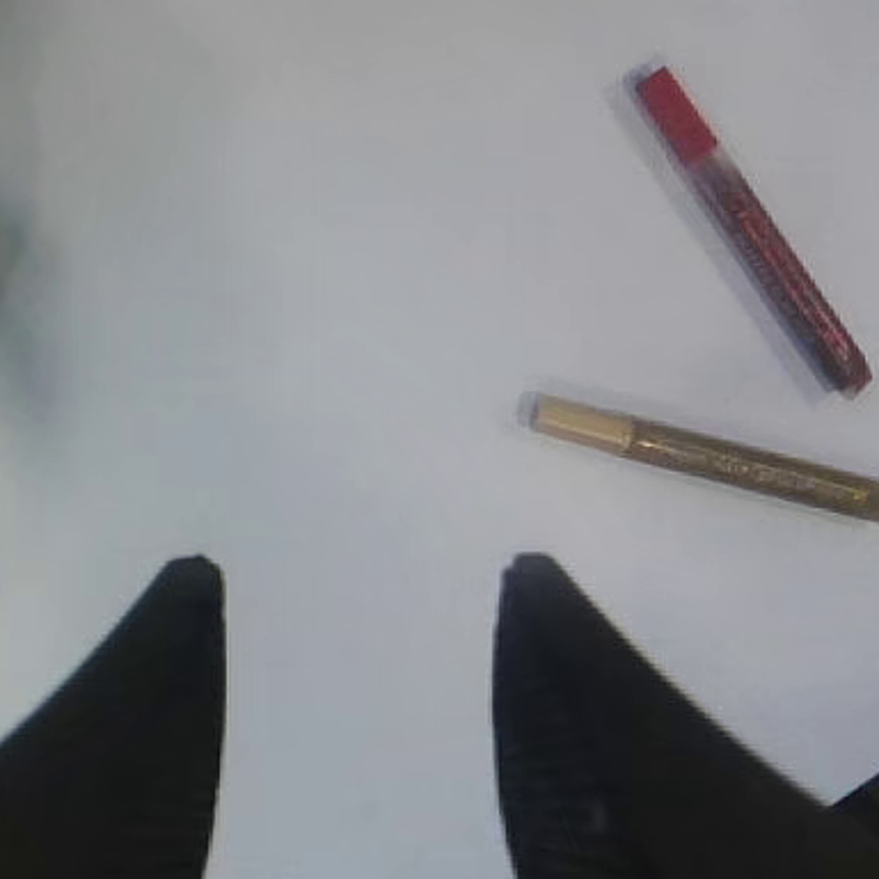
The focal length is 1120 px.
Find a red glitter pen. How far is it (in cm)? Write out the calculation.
Position in the image: (717, 181)
Edges: (645, 72), (857, 390)
Size in the image = sqrt((857 - 645)**2 + (390 - 72)**2) = 382 px
Real size ~ 13.0 cm
Distance from the camera = focal length * real size / size in the image = 1120 * 13.0 / 382 = 38.1 cm
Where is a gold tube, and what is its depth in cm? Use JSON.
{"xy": [662, 445], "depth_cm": 37.9}
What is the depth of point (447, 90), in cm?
38.5
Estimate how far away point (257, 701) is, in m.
0.376
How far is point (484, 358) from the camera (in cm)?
38.4
